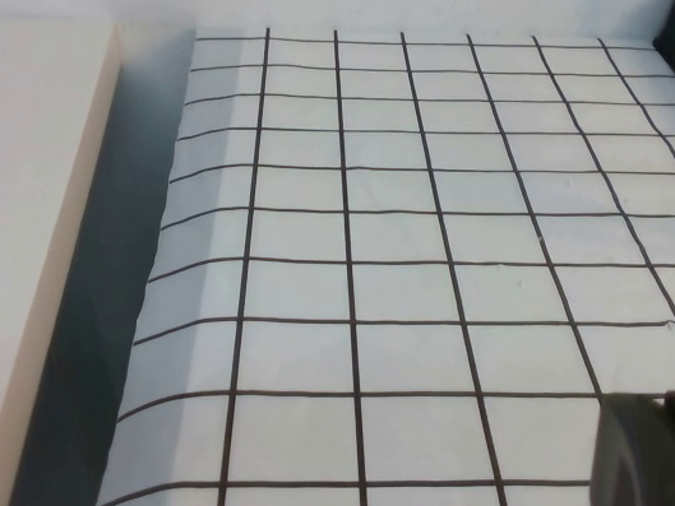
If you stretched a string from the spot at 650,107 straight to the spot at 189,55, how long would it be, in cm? 35 centimeters.
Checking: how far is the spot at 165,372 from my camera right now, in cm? 36 centimeters.
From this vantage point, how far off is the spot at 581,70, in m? 0.59 meters.
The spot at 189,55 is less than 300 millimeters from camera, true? No.
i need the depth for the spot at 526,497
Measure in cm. 32 centimeters.
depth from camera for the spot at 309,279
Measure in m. 0.40 meters.
